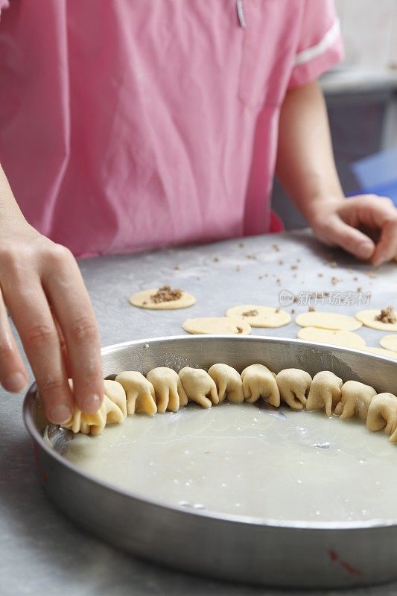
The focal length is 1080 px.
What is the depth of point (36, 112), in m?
1.207
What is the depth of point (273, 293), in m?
1.242
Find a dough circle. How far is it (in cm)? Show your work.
Location: (328, 321)
Endpoints: (296, 318), (360, 324)
Apparent size = sqrt((360 - 296)^2 + (324 - 318)^2) = 64 px
Actual size ≈ 7.0 cm
Depth = focal length * actual size / apparent size = 1080 * 7.0 / 64 = 118.1 cm
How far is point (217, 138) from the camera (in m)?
1.356
